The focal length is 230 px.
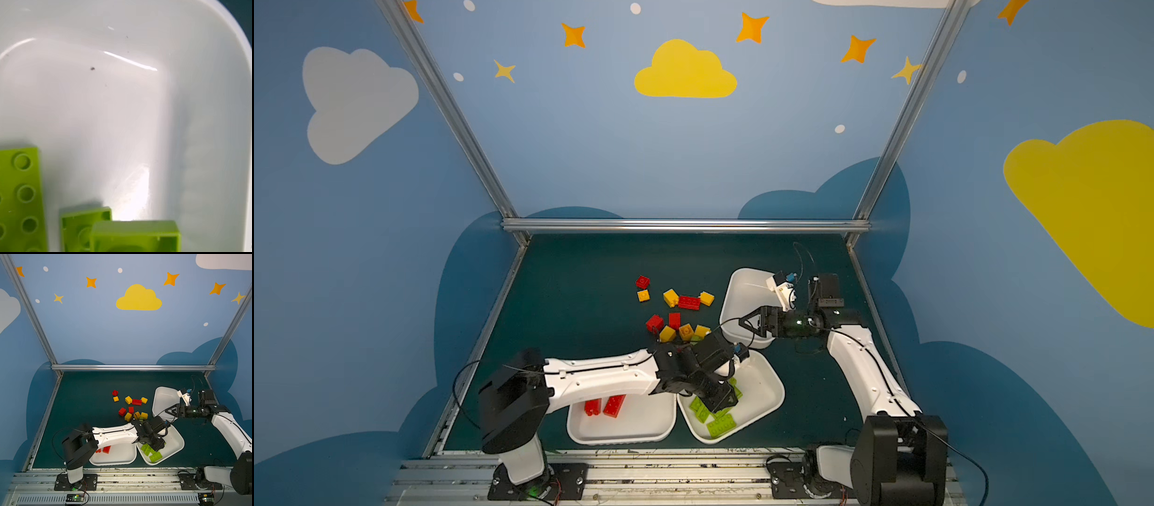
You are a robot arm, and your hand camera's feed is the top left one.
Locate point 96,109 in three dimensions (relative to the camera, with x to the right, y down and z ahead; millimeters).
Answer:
(-20, -10, 159)

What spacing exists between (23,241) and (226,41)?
15.4cm

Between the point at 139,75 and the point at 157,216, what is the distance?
0.315ft

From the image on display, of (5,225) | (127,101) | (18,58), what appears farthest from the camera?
(127,101)

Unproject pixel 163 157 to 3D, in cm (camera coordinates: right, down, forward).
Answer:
(2.8, 2.3, 17.1)

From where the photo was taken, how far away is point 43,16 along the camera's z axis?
0.127 metres

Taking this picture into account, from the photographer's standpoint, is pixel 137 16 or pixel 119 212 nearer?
pixel 137 16

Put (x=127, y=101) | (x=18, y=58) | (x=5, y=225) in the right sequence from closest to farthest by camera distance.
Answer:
1. (x=5, y=225)
2. (x=18, y=58)
3. (x=127, y=101)

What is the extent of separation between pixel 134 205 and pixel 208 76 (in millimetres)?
96

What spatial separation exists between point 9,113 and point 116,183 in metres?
0.078

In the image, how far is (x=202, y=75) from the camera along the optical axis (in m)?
0.157

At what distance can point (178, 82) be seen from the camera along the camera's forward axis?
171 millimetres

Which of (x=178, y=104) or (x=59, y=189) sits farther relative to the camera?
(x=178, y=104)

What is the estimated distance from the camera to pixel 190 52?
15.1cm

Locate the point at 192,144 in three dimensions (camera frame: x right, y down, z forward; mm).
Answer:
(49, 14, 169)

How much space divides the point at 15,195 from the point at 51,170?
1.05 inches

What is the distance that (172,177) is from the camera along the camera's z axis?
171 mm

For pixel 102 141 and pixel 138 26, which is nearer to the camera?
pixel 138 26

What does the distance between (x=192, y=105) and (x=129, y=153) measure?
5.7cm

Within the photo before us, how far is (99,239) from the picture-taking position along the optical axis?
0.072 m

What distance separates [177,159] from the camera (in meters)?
0.172

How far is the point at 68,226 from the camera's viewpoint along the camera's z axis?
134 mm

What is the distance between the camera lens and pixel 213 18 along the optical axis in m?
0.129
